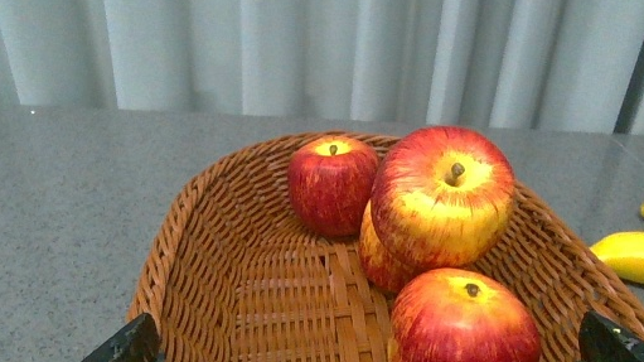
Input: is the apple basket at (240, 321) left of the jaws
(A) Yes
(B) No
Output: A
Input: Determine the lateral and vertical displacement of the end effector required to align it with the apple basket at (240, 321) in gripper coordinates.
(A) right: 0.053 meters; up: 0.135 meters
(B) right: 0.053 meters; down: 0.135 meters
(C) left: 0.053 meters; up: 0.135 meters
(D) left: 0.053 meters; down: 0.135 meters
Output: D
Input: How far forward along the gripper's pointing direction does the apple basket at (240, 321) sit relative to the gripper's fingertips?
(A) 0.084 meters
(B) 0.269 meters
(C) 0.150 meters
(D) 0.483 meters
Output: C
